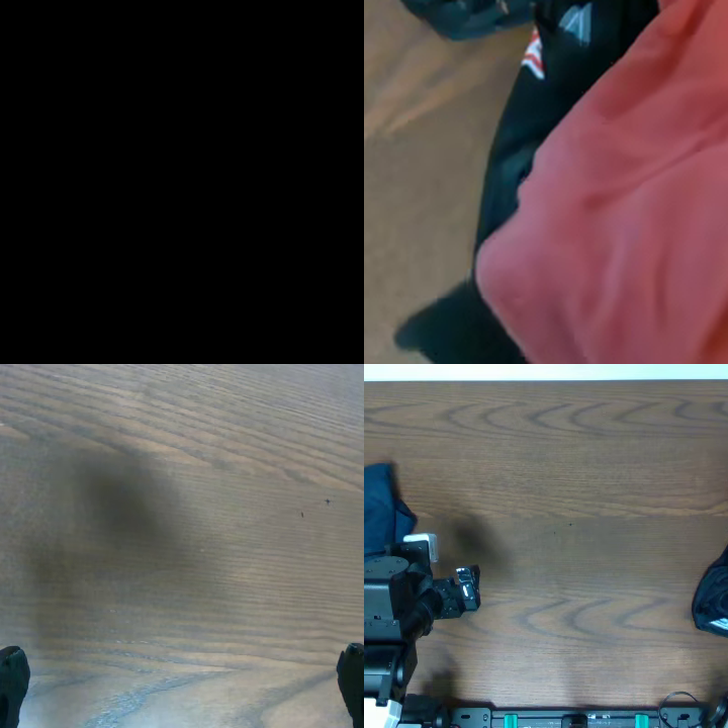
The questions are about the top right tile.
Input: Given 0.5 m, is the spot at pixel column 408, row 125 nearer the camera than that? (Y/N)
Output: Y
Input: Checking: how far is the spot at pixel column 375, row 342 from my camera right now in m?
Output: About 0.306 m.
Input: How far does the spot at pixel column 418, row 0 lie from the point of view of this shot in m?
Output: 0.317 m, roughly.
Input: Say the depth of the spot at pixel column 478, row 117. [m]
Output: 0.312 m or so.
